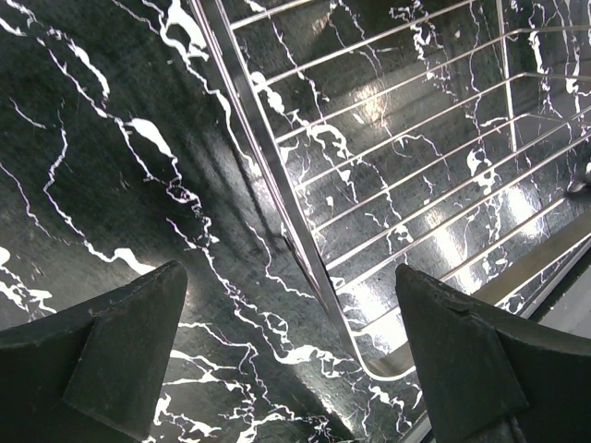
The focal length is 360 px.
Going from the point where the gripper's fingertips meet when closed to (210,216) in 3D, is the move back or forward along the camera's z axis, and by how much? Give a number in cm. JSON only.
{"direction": "forward", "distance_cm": 7.2}

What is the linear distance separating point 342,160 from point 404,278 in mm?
128

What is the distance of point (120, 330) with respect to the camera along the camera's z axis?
92 mm

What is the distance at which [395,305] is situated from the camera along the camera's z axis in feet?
1.01

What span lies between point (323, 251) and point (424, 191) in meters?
0.10

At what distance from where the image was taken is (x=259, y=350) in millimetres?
262

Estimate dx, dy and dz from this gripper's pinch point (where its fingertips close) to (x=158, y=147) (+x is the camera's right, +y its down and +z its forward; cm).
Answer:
(-7.5, -6.2, 5.0)

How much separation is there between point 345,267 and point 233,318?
9.2cm

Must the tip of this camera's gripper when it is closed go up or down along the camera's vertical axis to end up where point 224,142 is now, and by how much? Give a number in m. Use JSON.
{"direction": "up", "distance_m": 0.068}

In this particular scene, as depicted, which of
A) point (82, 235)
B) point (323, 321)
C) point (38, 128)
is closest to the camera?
point (38, 128)

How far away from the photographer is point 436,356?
4.29 inches

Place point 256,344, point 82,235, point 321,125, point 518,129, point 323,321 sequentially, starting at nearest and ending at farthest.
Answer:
point 82,235, point 321,125, point 256,344, point 323,321, point 518,129

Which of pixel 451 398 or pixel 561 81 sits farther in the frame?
pixel 561 81

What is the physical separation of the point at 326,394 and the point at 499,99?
0.937 feet

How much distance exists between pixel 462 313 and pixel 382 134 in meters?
0.19

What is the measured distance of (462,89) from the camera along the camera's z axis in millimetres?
277

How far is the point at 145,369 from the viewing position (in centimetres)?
10.8

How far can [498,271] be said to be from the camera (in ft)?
1.17

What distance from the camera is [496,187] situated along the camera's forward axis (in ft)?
1.06

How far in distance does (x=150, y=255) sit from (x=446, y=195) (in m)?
0.23

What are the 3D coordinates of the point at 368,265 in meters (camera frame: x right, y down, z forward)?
(0.057, 0.032, 0.284)

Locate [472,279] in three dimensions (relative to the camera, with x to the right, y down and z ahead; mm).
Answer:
(167, 52, 341)

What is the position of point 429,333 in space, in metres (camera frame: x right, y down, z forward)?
(0.043, 0.035, 0.115)

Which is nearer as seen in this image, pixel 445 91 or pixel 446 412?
pixel 446 412

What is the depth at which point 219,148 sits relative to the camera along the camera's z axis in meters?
0.21

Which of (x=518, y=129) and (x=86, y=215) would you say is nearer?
(x=86, y=215)

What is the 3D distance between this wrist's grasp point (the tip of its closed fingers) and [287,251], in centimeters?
10.1
